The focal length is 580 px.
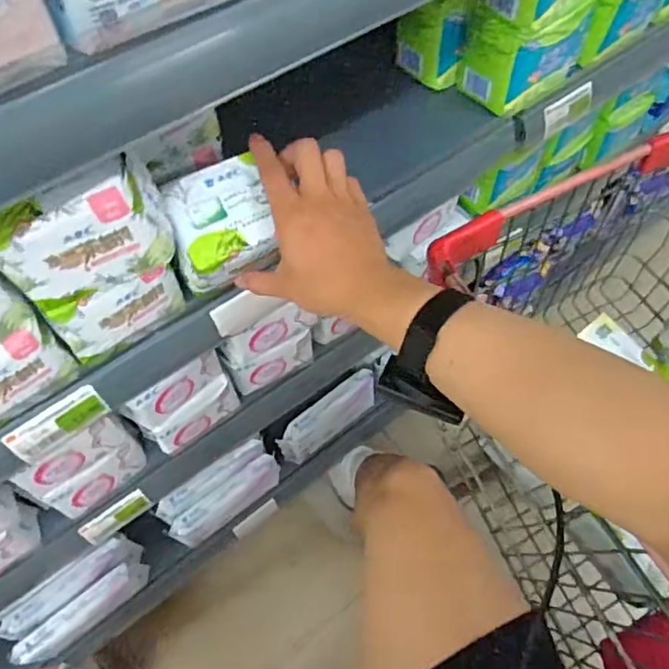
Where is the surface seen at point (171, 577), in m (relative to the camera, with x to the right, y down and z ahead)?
(-0.267, 0.400, 0.958)

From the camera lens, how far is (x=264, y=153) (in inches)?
18.90

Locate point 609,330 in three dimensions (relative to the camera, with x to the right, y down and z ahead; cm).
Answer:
(30.9, -0.5, 65.3)

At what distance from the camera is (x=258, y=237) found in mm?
477

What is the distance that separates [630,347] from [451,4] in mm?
410

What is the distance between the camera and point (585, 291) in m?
0.78

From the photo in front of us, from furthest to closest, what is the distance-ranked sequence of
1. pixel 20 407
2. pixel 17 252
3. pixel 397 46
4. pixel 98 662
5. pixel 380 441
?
pixel 380 441, pixel 98 662, pixel 397 46, pixel 20 407, pixel 17 252

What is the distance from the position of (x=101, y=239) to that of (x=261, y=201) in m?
0.14

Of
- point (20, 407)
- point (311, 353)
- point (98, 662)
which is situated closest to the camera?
point (20, 407)

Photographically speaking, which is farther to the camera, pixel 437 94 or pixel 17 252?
pixel 437 94

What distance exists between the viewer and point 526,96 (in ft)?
2.10

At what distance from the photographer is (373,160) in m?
0.72

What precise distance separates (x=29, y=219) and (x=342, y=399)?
636 mm

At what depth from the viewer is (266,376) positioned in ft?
2.42

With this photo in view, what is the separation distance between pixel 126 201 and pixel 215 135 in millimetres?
175

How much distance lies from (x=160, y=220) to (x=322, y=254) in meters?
0.12

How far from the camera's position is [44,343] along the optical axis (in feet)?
1.48

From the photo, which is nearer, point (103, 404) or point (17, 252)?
point (17, 252)

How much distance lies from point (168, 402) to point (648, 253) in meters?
0.61

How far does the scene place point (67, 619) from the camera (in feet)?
2.56

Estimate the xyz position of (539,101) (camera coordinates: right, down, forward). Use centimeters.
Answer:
(23.1, -26.2, 65.4)

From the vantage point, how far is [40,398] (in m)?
0.49
